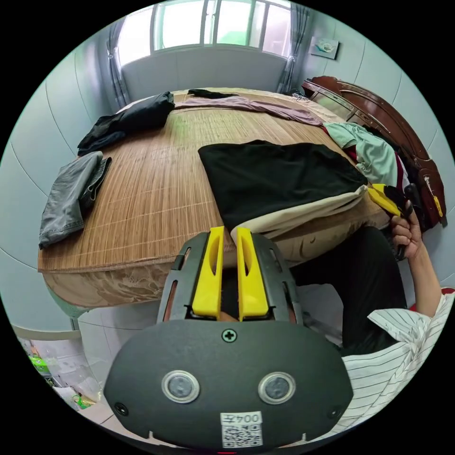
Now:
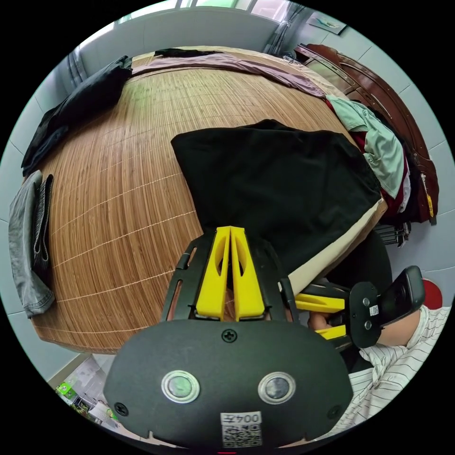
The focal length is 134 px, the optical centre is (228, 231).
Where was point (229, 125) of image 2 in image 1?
[233, 142]
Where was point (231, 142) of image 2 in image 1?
[232, 150]
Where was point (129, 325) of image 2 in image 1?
[139, 244]
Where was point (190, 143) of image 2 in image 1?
[208, 150]
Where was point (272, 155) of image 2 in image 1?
[258, 158]
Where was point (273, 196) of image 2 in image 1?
[256, 177]
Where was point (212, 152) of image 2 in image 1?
[220, 154]
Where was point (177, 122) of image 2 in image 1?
[203, 141]
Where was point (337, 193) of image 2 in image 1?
[314, 182]
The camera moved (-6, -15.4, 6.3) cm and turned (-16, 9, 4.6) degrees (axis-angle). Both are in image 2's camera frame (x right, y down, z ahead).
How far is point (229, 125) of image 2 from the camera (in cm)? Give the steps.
Same point in image 1: (233, 142)
Lens distortion: too large to triangulate
Depth by eye ≈ 21.3 cm
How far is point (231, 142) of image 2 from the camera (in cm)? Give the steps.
Same point in image 1: (232, 150)
Lens distortion: too large to triangulate
Depth by eye ≈ 18.0 cm
